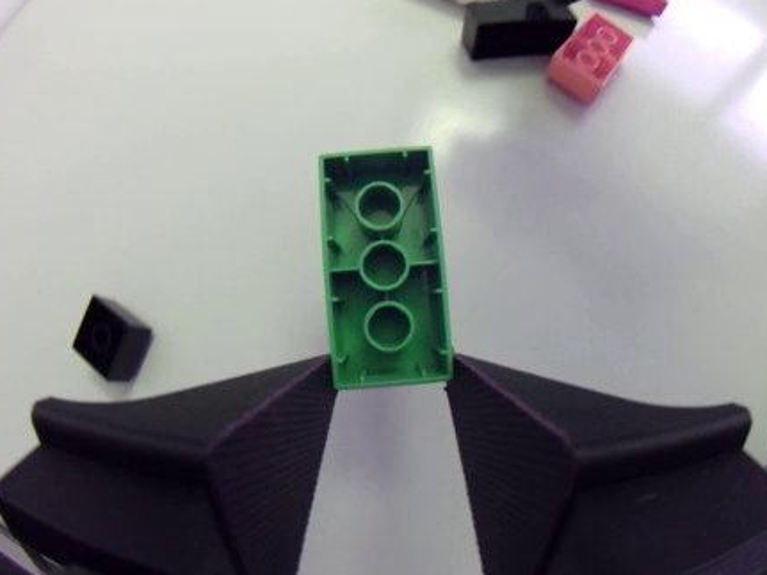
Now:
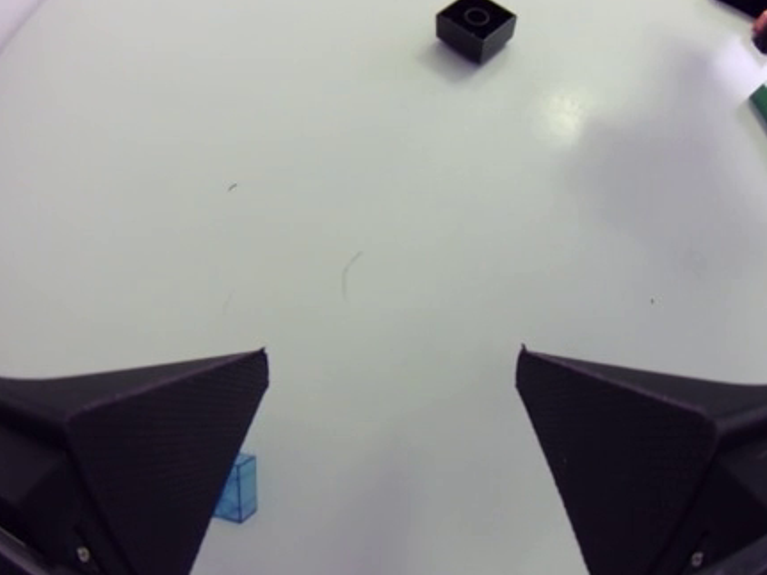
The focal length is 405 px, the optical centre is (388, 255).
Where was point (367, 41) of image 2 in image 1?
[56, 358]
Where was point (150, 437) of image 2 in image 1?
on the gripper
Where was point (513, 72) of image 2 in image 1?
[162, 374]
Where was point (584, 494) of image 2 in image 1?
on the gripper
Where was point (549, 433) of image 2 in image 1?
on the gripper
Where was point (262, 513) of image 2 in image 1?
out of view
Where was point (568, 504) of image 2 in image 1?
on the gripper
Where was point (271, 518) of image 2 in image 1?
out of view
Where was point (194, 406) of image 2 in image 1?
on the gripper
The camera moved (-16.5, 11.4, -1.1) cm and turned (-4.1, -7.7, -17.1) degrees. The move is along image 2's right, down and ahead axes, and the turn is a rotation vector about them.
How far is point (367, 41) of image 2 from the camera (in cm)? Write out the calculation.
Match in image 1: (56, 358)
Lens distortion: too large to triangulate
Estimated depth ~ 20.9 cm
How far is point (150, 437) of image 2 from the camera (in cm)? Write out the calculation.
Match in image 1: it moves with the camera, so can't triangulate
Estimated depth ~ 5.6 cm
